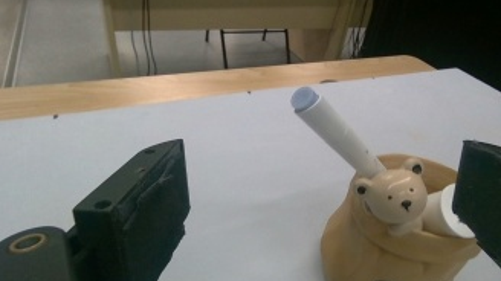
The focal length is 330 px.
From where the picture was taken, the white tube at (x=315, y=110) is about 5.2 inches away.
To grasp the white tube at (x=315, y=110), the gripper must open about 0.5 inches.
